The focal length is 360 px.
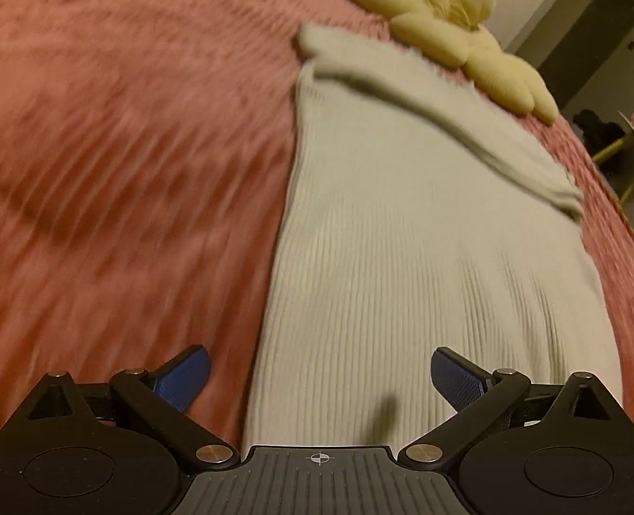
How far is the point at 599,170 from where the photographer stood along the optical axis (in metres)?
1.763

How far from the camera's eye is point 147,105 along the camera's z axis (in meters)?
0.219

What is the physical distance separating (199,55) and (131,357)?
277mm

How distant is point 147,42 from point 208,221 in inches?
8.92

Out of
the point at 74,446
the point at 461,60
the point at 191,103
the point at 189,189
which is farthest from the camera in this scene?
the point at 461,60

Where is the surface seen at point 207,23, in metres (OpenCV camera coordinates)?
(-0.127, -0.274, 0.337)

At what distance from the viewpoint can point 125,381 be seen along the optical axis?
85 mm

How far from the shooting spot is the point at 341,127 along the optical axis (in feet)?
0.863

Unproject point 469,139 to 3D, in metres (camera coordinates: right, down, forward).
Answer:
(0.169, -0.133, 0.356)

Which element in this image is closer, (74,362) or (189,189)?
(74,362)

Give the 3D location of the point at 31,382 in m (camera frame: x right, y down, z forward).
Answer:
(-0.128, 0.055, 0.113)

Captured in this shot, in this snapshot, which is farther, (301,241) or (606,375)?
(606,375)

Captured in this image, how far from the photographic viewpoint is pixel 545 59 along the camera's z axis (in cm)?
295.8

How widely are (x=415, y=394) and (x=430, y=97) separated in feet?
1.191

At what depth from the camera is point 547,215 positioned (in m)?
0.360

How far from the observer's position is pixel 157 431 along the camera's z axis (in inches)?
2.59

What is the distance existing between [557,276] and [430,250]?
0.177 meters

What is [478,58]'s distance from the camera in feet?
1.794

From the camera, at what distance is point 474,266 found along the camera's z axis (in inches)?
9.34

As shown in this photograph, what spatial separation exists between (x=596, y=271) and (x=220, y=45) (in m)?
0.497

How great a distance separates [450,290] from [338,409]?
0.108 metres

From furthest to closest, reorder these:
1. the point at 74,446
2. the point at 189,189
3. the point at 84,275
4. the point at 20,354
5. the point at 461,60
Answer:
1. the point at 461,60
2. the point at 189,189
3. the point at 84,275
4. the point at 20,354
5. the point at 74,446

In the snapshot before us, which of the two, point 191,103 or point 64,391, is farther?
point 191,103
